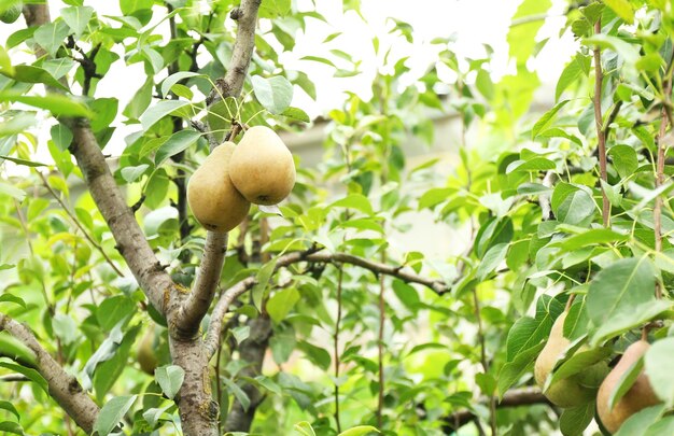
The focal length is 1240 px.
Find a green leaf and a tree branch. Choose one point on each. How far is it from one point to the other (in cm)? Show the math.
Green leaf: pixel (622, 297), depth ~ 97.5 cm
Tree branch: pixel (310, 257), depth ~ 156.2 cm
Difference across the image ~ 25.7 cm
Depth difference = 156.2 - 97.5 = 58.7 cm
Straight-line distance = sqrt(difference across the image**2 + depth difference**2) = sqrt(25.7**2 + 58.7**2) = 64.1 cm
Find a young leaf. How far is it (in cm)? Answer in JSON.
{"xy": [272, 93], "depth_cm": 115.0}
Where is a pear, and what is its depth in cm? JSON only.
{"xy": [570, 384], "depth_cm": 109.6}
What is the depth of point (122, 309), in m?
1.546
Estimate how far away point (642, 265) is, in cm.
98.3
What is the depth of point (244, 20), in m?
1.189
